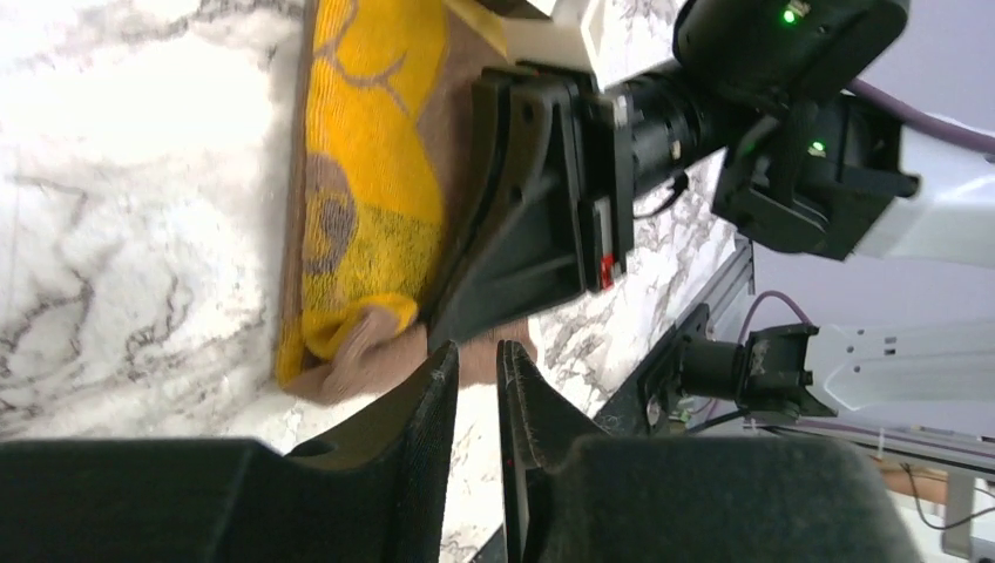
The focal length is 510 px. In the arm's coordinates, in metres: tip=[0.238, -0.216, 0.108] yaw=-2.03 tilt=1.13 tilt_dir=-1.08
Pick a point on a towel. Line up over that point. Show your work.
Towel: at (396, 53)
Where the gripper would land: (309, 327)
Error right in the image: about 0.039 m
Error up in the image: about 0.118 m
Image right, in the arm's axes = (cos(yaw), sin(yaw)) = (cos(-2.03), sin(-2.03)) = (-0.443, -0.896)
Image up, in the arm's axes = (-sin(yaw), cos(yaw)) = (0.896, -0.443)
Move = error right * image right + error up * image up = 0.039 * (-0.443, -0.896) + 0.118 * (0.896, -0.443) = (0.088, -0.087) m
New position = tip + move = (0.238, -0.216) + (0.088, -0.087) = (0.326, -0.303) m
Length of the move = sqrt(0.088^2 + (-0.087)^2) = 0.124 m
Lined up to begin with (within 0.02 m)? 0.124 >= 0.02, so no
